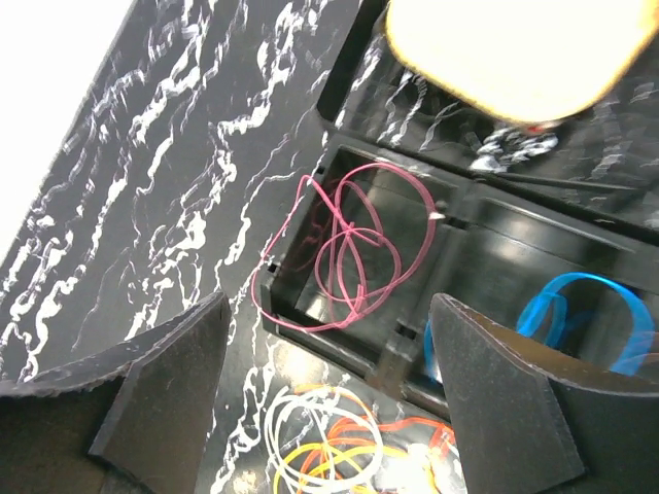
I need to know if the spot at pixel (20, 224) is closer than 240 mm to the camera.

no

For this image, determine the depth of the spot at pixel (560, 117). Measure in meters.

0.313 m

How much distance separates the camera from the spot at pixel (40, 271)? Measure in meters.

0.475 m

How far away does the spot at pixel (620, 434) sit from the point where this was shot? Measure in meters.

0.053 m

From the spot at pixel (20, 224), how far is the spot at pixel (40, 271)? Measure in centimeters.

7.2 cm

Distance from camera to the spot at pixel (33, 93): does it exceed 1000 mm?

no

